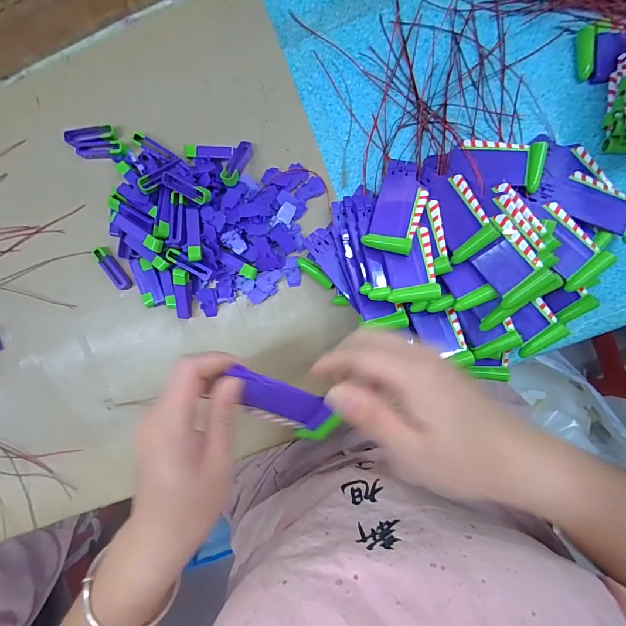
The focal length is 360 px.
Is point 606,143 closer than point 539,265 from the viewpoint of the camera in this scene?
No

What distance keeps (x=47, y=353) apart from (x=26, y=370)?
1.08 inches

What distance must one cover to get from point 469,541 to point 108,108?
1.438 feet

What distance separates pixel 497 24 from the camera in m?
0.29

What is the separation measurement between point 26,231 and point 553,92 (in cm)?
48.3

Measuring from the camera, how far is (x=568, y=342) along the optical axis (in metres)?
0.31

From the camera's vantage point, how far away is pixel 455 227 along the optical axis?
0.28 m

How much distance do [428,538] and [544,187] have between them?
10.68 inches

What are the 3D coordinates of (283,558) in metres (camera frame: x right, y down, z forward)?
(-0.019, 0.162, 0.234)

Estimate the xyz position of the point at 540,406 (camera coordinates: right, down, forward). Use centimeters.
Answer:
(44.3, 18.2, 69.3)

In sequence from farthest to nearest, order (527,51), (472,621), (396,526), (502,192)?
1. (527,51)
2. (502,192)
3. (396,526)
4. (472,621)

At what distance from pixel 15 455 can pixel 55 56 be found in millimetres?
383

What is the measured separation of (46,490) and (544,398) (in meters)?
0.79

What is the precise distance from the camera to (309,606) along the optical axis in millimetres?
198

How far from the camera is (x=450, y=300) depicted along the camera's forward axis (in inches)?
10.80

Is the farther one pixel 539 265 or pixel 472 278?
pixel 472 278

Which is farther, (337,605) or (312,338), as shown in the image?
(312,338)

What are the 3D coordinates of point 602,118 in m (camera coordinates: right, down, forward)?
(0.234, -0.158, 0.288)

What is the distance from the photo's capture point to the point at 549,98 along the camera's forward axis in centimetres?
29.3

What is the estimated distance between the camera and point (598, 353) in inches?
35.11

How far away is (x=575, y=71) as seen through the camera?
28.9 centimetres

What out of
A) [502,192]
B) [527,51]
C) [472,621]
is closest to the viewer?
[472,621]

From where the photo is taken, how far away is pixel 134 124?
1.046 feet
